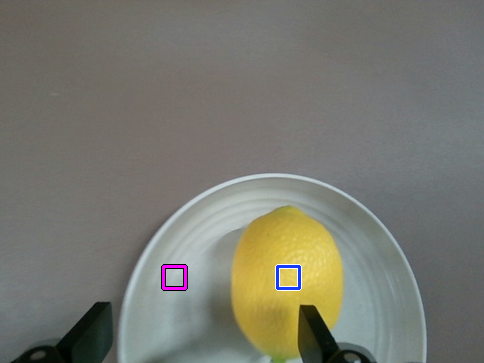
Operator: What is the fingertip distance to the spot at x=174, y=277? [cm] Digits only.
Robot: 4.3
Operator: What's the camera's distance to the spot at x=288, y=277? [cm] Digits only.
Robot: 15.9
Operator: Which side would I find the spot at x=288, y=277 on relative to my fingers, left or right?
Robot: right
